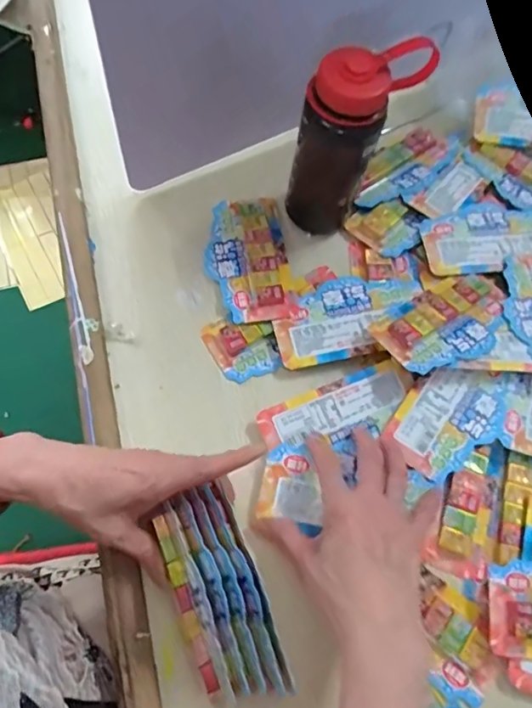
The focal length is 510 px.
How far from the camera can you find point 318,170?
0.449 metres

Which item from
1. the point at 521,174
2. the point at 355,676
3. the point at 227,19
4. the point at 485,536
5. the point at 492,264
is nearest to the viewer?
the point at 355,676

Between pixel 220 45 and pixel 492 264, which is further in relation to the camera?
pixel 492 264

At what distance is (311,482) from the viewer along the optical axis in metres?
0.418

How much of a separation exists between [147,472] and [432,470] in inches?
9.15

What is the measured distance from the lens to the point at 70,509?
334 mm

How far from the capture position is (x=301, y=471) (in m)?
0.420

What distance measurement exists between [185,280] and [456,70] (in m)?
0.388

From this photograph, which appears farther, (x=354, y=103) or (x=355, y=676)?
(x=354, y=103)

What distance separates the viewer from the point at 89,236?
1.641 feet

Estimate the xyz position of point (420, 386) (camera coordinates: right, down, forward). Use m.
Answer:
(0.136, 0.029, 0.454)

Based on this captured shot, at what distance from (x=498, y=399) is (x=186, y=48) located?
383 millimetres

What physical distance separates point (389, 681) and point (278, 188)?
0.443 m

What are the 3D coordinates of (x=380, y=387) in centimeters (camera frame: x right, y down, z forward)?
(10.1, 3.0, 45.5)

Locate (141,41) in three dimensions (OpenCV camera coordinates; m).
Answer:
(-0.089, -0.225, 0.369)

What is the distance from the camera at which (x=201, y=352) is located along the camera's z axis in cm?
46.3

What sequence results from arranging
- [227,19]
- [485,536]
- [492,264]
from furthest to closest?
1. [492,264]
2. [485,536]
3. [227,19]

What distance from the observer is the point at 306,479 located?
0.418 m

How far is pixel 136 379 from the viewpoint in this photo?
1.480 ft

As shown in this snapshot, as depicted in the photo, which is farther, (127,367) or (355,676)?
(127,367)

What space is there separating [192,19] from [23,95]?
1082 mm

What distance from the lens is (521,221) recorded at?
20.69 inches

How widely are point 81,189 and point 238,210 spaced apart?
154 mm
